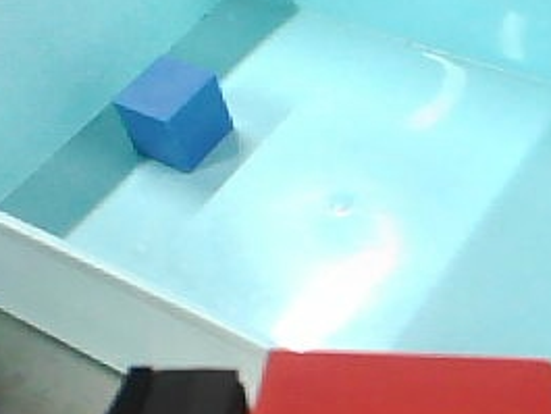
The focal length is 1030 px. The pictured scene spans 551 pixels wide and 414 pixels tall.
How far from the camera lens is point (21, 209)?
488 millimetres

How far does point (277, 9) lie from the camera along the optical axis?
553mm

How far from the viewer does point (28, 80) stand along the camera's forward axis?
48.8cm

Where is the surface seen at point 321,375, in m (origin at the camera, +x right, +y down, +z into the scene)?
(0.005, 0.018, 0.109)

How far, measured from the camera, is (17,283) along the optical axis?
394mm

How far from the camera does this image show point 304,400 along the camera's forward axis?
0.345ft

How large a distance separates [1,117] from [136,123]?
6.0cm

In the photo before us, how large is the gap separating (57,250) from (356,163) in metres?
0.173

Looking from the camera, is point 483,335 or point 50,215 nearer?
point 483,335

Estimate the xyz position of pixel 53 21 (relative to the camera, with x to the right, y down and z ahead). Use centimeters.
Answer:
(-10.2, -8.6, 49.3)

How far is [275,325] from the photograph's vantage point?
0.411m

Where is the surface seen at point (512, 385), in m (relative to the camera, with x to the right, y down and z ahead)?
(0.025, 0.019, 0.108)

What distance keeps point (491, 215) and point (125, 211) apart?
0.537 feet

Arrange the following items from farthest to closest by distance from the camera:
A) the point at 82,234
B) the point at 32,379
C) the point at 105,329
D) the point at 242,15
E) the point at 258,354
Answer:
the point at 242,15 > the point at 82,234 > the point at 32,379 > the point at 105,329 > the point at 258,354

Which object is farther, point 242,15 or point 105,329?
point 242,15

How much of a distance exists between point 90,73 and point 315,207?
0.141m

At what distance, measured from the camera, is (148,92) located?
0.472 m

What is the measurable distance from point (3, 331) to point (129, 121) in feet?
0.346

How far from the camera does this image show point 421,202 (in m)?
0.436

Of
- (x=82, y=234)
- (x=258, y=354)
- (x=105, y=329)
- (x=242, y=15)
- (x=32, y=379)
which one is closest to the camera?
(x=258, y=354)

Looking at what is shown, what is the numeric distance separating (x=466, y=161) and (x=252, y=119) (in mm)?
109

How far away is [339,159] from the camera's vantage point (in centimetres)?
46.6

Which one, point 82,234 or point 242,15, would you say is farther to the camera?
point 242,15
